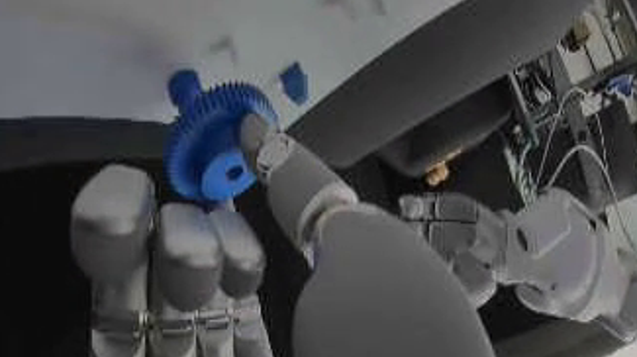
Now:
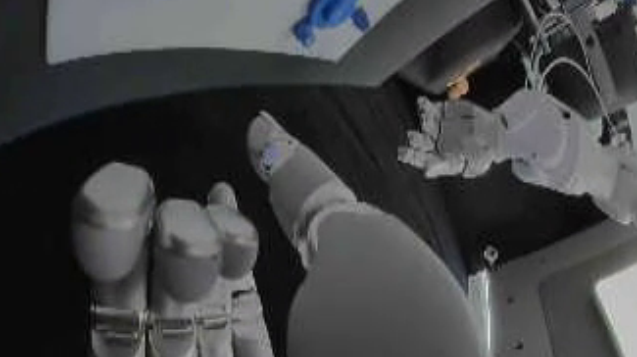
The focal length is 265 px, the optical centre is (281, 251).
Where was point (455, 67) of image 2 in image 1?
[436, 152]
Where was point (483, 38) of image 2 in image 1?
[469, 124]
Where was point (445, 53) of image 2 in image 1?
[427, 136]
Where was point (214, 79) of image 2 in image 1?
[71, 150]
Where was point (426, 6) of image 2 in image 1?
[410, 76]
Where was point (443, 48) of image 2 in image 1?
[427, 130]
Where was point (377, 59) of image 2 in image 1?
[349, 136]
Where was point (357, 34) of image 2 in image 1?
[308, 100]
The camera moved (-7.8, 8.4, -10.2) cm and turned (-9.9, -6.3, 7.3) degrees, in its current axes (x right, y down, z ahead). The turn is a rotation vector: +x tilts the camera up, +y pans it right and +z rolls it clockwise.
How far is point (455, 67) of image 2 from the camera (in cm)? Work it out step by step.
Same point in image 1: (436, 152)
Lens distortion: too large to triangulate
Depth ≈ 106.1 cm
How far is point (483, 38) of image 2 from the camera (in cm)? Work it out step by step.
Same point in image 1: (469, 124)
Lens distortion: too large to triangulate
Depth ≈ 86.1 cm
